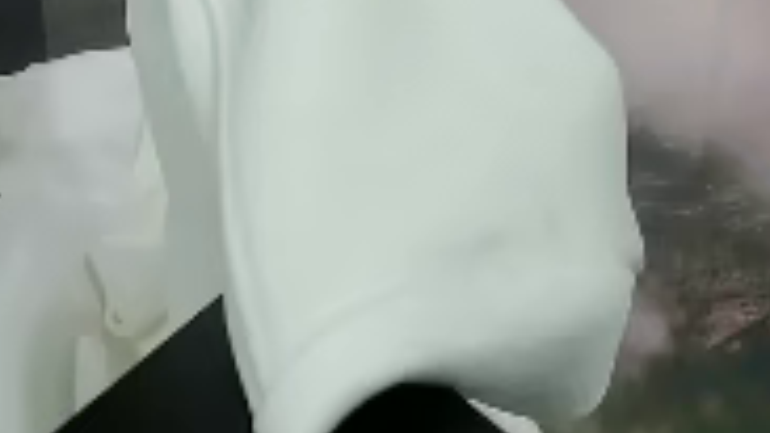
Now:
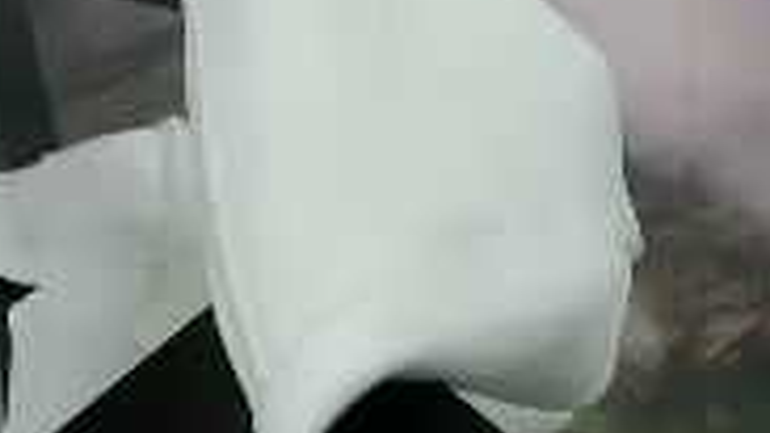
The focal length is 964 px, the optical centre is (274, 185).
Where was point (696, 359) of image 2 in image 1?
[698, 347]
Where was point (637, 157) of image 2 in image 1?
[656, 129]
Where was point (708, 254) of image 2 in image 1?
[722, 237]
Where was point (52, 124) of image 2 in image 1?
[42, 29]
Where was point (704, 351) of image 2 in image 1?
[707, 338]
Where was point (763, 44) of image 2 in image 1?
out of view
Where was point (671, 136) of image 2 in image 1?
[695, 110]
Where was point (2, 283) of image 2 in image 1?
out of view
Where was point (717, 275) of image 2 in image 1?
[729, 262]
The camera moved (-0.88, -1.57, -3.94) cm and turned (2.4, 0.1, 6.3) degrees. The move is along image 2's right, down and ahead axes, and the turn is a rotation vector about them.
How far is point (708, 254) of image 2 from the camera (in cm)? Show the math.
Same point in image 1: (722, 237)
Lens distortion: small
Corrected for the turn = (722, 237) rotated by (-2.4, -0.1, -6.3) degrees = (726, 228)
Shift in y = 228 − 254 = -26 px
Pixels from centre = 228 − 185 = 43 px
Depth = (focal length × move down − pixels from centre × move ahead) / shift = (964 × (-1.57) − 43 × (-3.94)) / (-26) = (-1513.48 − (-169.42)) / (-26) = -1344.06 / (-26) = 51.7 cm
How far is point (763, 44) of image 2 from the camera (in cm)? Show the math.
Same point in image 1: out of view, so can't triangulate
Estimated depth ≈ 61.2 cm
